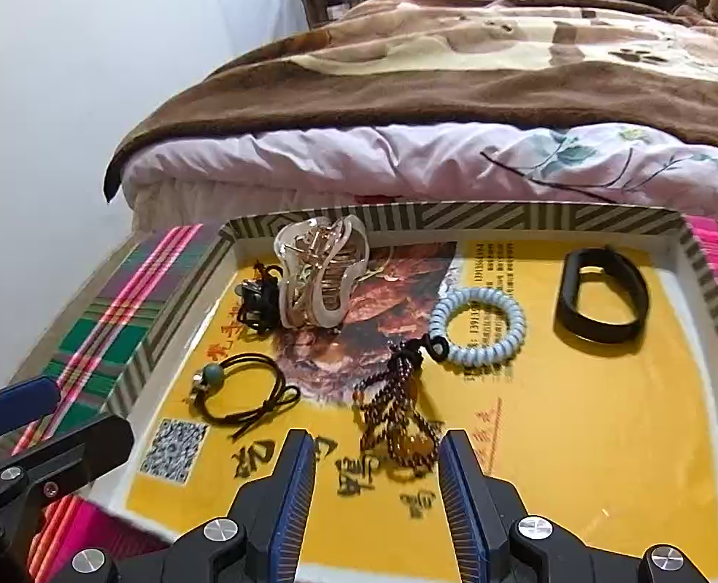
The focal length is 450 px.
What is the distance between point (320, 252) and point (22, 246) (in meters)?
1.287

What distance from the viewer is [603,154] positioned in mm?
464

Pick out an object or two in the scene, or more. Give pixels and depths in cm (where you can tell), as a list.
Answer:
- dark beaded string (399, 419)
- black band (603, 295)
- round charm (246, 390): 24.6 cm
- light-blue spiral hair tie (479, 324)

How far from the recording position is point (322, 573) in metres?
0.161

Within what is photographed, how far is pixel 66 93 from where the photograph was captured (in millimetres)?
1112

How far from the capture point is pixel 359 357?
24.3 cm

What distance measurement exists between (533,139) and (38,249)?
4.431 ft

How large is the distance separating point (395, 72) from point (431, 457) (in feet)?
2.543

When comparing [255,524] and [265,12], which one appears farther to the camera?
[265,12]

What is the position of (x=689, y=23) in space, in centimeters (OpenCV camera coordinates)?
(121.4, -105.3, 111.7)

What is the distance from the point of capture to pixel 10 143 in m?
0.974

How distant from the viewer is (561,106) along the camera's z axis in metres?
0.550

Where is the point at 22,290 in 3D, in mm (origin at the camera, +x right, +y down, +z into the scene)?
(-1018, -30, 1083)

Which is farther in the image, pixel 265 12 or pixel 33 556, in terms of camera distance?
pixel 265 12

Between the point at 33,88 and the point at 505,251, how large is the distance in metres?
1.439

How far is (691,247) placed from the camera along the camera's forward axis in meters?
0.213

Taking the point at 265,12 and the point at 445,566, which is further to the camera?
the point at 265,12

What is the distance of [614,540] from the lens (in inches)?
5.51
